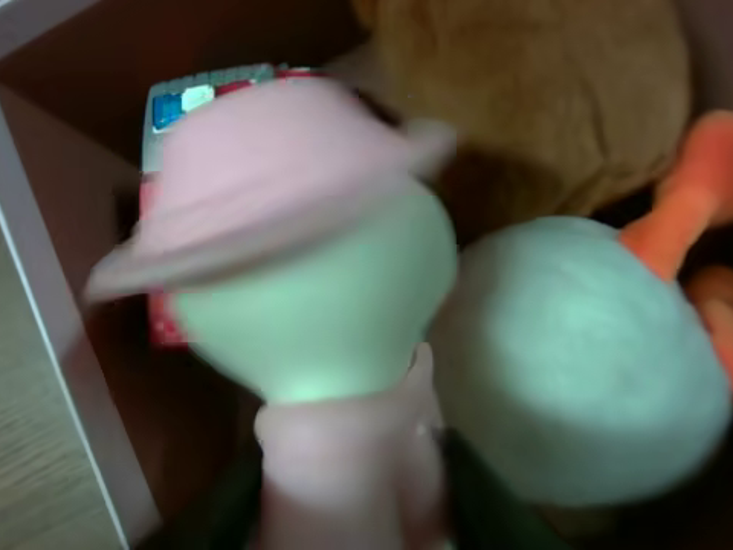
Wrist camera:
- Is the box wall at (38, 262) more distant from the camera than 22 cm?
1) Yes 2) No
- 2) No
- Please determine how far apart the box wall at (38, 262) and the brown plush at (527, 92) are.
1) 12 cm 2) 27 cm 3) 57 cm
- 1) 12 cm
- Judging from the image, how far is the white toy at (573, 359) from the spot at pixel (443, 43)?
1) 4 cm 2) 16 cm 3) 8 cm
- 3) 8 cm
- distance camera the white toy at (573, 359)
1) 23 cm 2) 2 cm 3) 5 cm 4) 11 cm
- 4) 11 cm
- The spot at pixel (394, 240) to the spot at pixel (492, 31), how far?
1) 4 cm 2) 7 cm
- 2) 7 cm
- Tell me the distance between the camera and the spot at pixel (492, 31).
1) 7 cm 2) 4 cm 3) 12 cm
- 3) 12 cm
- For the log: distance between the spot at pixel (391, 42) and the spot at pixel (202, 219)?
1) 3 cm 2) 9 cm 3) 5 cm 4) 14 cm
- 2) 9 cm
